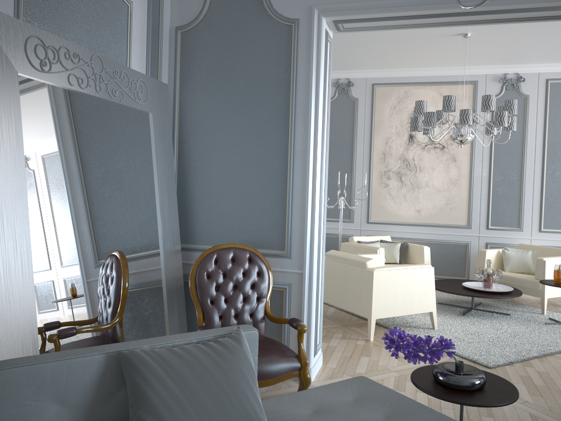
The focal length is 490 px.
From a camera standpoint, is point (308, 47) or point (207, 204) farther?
point (207, 204)

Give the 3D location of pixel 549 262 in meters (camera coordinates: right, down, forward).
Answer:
(2.68, 0.60, 4.84)

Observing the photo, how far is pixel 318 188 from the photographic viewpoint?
9.63 feet

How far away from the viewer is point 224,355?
4.85 feet

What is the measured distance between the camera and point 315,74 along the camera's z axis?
2905 millimetres

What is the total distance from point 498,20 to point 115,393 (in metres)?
2.77

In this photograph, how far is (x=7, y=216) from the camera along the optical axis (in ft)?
5.86

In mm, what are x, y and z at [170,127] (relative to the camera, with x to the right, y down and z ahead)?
(-686, -466, 3035)

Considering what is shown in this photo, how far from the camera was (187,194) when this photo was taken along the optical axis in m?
3.14

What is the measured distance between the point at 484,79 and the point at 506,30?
4.61 ft

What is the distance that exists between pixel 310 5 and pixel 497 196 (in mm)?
4128

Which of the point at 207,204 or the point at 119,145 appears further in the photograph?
the point at 207,204

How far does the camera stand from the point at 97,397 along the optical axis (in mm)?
1380

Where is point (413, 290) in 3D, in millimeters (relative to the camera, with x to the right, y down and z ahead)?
(1096, 728, 4009)

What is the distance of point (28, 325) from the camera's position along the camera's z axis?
72.7 inches

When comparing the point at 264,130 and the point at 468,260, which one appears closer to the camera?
the point at 264,130

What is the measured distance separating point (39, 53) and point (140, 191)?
90 cm

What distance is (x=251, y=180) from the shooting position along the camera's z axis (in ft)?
9.89

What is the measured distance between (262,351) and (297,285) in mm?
562

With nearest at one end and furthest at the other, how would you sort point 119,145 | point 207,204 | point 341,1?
point 119,145 → point 341,1 → point 207,204

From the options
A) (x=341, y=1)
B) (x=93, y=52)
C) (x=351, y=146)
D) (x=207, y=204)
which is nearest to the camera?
(x=93, y=52)

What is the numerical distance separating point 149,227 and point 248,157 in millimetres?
736

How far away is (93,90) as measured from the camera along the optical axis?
234cm
